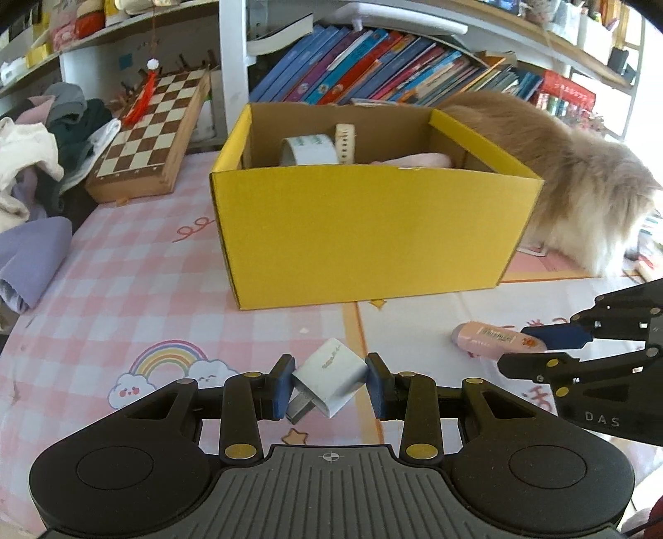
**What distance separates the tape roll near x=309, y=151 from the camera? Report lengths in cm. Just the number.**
29.2

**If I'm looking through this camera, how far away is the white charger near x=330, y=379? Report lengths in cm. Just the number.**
12.8

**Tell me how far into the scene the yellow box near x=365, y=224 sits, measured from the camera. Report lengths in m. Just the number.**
0.197

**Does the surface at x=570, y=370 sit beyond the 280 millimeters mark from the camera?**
No

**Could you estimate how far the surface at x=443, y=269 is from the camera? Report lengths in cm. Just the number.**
24.0

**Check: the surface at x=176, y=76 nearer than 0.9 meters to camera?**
Yes

